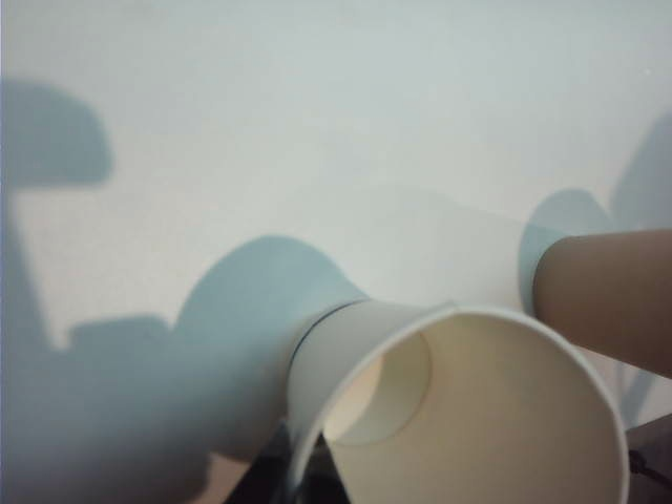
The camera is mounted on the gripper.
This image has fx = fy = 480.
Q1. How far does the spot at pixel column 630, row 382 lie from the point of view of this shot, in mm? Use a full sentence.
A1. Relative to the camera, the spot at pixel column 630, row 382 sits at a depth of 281 mm.

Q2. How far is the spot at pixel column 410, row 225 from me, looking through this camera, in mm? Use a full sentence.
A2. The picture puts the spot at pixel column 410, row 225 at a depth of 197 mm.

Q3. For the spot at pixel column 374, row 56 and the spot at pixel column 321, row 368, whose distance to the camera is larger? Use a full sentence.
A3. For the spot at pixel column 374, row 56 versus the spot at pixel column 321, row 368, the deeper object is the spot at pixel column 374, row 56.

